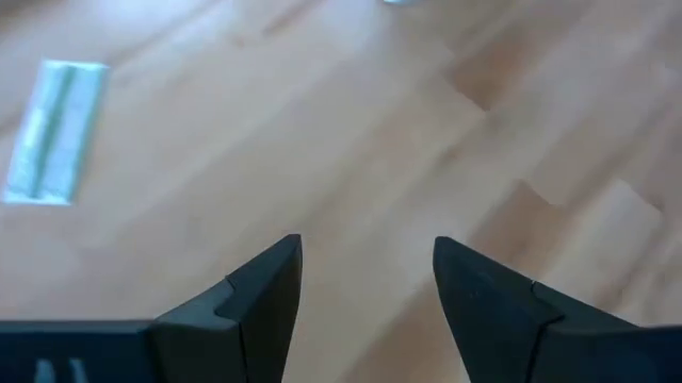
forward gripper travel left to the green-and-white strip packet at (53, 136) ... 0.097 metres
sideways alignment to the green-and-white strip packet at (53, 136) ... Left by 0.175 metres
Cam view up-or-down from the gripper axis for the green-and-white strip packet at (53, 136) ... Up
